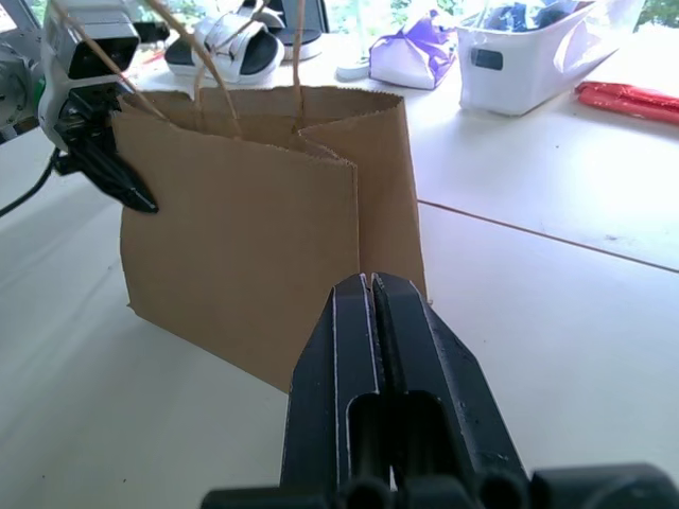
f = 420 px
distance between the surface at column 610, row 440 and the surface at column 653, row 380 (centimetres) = 5
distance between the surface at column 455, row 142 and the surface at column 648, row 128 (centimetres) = 18
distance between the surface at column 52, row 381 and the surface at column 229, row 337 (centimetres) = 14
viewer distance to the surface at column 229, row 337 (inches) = 10
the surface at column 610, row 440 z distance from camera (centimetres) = 21
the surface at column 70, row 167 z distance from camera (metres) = 0.28
